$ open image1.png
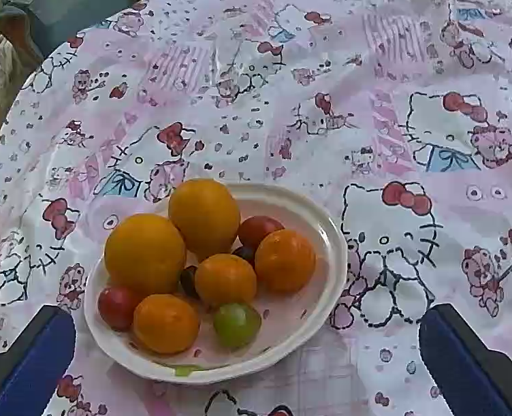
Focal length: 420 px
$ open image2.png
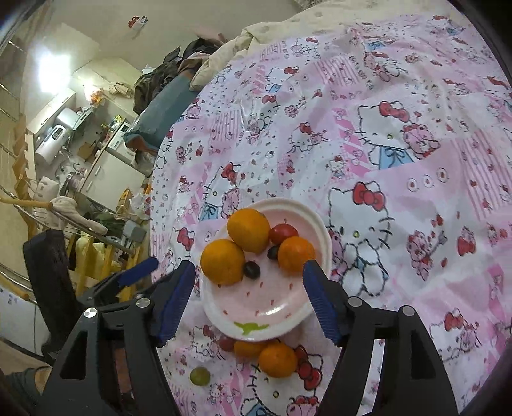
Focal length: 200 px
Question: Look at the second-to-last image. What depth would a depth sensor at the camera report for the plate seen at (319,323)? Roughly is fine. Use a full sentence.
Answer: The distance between the lens and the plate seen at (319,323) is 25 cm.

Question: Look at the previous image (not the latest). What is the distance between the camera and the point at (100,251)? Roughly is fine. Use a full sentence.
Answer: Relative to the camera, the point at (100,251) sits at a depth of 35 cm.

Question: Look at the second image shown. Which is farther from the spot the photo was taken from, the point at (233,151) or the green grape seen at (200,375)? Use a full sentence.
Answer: Of the two, the point at (233,151) and the green grape seen at (200,375), the farther is the point at (233,151).

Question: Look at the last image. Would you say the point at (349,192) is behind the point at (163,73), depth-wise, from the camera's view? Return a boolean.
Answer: False

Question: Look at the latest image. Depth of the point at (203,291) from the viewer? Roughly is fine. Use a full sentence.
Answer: The point at (203,291) is at a depth of 27 cm.

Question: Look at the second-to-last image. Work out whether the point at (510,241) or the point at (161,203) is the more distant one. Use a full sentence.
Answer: Comparing the point at (510,241) with the point at (161,203), the object at greater depth is the point at (161,203).

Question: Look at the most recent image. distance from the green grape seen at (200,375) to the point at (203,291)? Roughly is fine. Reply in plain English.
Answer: Straight-line distance, the green grape seen at (200,375) to the point at (203,291): 14 cm.

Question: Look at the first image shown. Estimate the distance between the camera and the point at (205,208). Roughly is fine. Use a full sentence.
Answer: From where the picture was taken, the point at (205,208) is about 32 cm away.

